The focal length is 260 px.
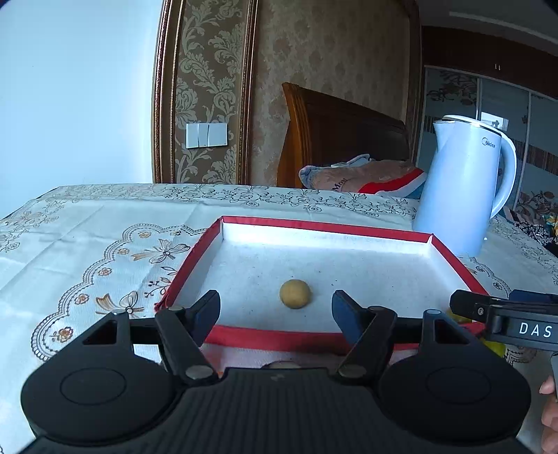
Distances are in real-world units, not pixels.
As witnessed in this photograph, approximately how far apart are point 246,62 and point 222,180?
0.51 meters

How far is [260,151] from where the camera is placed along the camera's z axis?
1.19 meters

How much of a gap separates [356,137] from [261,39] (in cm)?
89.4

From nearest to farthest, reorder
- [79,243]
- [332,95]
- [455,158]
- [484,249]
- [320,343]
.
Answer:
[320,343] → [79,243] → [455,158] → [484,249] → [332,95]

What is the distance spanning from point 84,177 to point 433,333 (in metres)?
0.97

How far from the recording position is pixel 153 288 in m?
0.25

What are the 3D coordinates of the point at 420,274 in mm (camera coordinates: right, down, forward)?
(194, 56, 310)

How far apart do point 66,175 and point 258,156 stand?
840 mm

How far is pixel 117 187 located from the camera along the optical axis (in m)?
0.57

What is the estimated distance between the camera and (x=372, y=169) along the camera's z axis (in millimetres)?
1372

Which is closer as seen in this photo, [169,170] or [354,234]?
[354,234]

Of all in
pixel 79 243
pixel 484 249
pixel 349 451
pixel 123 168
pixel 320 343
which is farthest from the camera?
pixel 123 168

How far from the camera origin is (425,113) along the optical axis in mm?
2986

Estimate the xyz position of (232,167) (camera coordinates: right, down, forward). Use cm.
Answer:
(-17.9, -26.7, 104.7)

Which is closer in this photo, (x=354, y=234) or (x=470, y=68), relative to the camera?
(x=354, y=234)

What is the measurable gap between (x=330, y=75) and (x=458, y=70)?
8.753 ft

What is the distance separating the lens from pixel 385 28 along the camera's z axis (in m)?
1.65

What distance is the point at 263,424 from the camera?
43 mm

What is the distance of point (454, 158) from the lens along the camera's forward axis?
34.8 cm

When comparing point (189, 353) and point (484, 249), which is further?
point (484, 249)

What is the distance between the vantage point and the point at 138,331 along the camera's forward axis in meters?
0.09

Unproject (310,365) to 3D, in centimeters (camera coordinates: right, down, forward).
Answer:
(2.7, 10.4, 18.5)

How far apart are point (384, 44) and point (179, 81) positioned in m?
1.97
